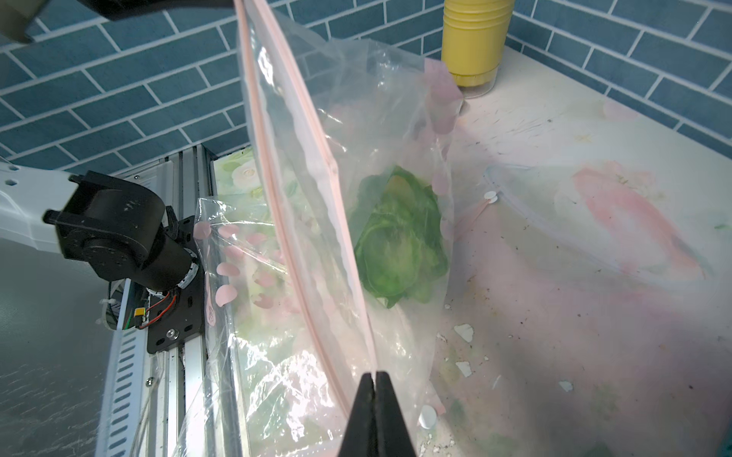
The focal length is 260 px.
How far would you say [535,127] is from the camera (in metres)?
0.457

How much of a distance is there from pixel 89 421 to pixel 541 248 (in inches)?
22.46

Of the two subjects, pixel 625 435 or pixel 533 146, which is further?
pixel 533 146

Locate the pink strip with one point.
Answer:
[357,293]

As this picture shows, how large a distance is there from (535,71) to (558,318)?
509 millimetres

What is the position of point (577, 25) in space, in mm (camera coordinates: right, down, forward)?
(393, -376, 487)

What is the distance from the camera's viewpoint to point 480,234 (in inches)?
13.94

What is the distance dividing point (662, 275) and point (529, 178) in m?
0.185

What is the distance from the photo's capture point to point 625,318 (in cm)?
27.5

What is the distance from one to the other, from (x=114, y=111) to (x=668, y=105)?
0.947 m

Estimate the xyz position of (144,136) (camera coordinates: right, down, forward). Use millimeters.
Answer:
(-443, -184, 504)

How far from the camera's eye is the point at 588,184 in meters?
0.375

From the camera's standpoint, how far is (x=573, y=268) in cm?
31.1

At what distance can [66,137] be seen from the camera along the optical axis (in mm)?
456

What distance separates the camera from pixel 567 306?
0.290 m

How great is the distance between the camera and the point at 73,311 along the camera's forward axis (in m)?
0.373

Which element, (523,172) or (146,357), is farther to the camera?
(523,172)
